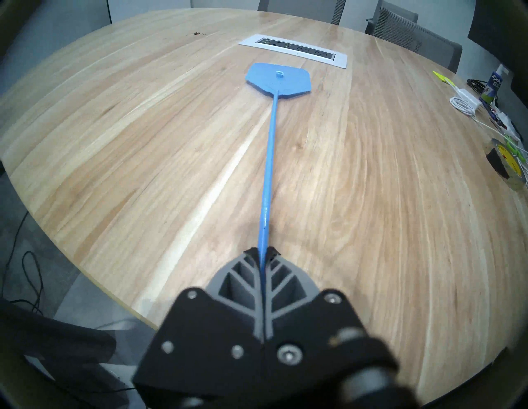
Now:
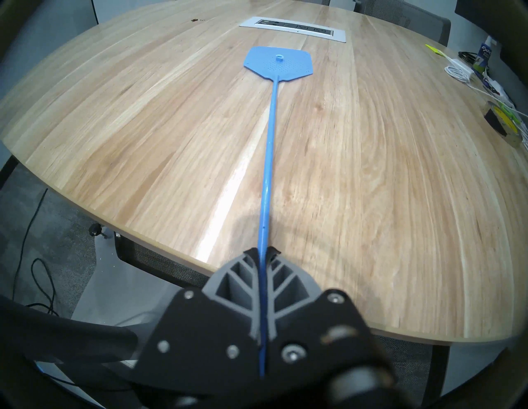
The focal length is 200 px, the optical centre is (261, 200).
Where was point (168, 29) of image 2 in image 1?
[168, 42]
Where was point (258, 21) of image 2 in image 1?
[259, 40]
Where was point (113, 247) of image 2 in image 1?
hidden
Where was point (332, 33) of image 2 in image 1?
[333, 57]
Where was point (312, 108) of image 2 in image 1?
[291, 146]
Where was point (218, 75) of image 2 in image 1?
[201, 102]
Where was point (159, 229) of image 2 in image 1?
[107, 275]
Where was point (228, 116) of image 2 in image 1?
[200, 151]
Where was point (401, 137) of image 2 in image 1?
[384, 185]
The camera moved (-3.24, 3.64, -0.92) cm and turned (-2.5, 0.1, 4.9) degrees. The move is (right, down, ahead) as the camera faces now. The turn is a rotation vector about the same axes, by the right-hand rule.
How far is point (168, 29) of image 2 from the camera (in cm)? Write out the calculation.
In image 1: (168, 42)
Lens distortion: too large to triangulate
Estimated depth ≈ 40.8 cm
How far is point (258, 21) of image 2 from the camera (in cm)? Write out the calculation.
In image 1: (259, 40)
Lens distortion: too large to triangulate
Estimated depth ≈ 43.8 cm
